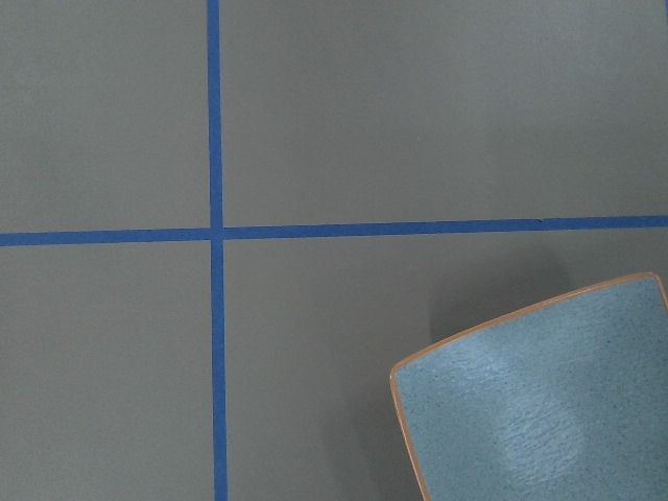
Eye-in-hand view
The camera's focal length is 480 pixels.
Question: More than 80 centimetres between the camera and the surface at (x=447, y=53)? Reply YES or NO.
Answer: NO.

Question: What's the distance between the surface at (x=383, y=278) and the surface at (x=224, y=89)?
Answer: 20.4 centimetres.

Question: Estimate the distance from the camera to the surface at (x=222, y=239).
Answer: 39.3 centimetres.

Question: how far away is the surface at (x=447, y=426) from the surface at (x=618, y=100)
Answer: 31.5 centimetres.

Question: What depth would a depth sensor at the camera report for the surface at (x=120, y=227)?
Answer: 38.9 centimetres.

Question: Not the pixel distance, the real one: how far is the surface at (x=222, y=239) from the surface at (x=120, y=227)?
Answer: 8.2 centimetres.

